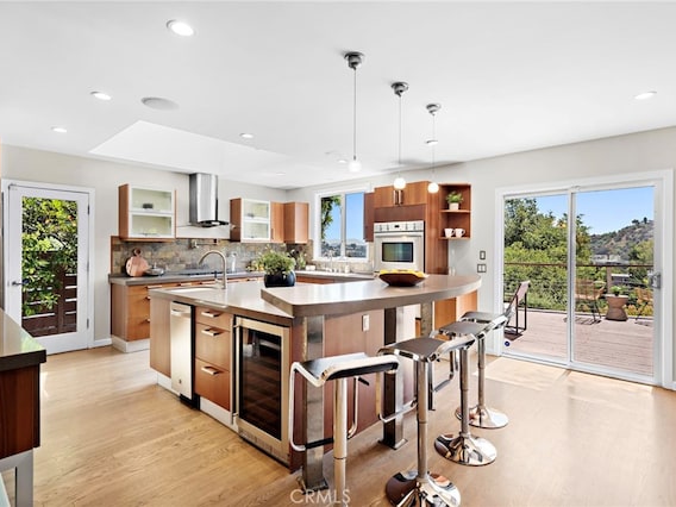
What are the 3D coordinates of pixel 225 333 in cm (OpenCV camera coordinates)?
(-83, 59, 280)

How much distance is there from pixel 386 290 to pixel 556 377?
2924 millimetres

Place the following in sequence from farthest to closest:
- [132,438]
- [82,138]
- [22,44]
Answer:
[82,138]
[132,438]
[22,44]

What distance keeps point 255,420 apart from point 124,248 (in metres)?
3.96

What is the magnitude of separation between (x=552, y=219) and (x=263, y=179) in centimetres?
450

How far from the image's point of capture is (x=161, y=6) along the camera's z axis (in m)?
1.86

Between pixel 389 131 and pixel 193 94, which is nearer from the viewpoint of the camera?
pixel 193 94

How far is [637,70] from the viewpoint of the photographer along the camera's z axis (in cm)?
247

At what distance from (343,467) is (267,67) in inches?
93.1

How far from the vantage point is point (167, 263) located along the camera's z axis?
584 cm

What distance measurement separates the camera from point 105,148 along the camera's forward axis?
484cm

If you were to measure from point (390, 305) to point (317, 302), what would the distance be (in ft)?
1.30

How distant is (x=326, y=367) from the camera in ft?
5.75

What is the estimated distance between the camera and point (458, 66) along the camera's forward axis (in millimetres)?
2439

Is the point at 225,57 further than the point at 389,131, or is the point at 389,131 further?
the point at 389,131

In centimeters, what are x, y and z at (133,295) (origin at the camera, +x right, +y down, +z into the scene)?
(-261, 54, 489)

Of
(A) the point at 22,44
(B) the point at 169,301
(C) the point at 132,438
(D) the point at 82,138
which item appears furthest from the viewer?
(D) the point at 82,138

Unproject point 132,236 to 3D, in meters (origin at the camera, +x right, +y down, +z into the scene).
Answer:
(-2.81, -0.23, 5.22)

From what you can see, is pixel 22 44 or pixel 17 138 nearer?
pixel 22 44

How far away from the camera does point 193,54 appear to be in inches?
91.1

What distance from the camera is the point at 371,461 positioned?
2.39m

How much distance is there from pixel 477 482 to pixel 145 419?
244 centimetres

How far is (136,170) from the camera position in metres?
5.50
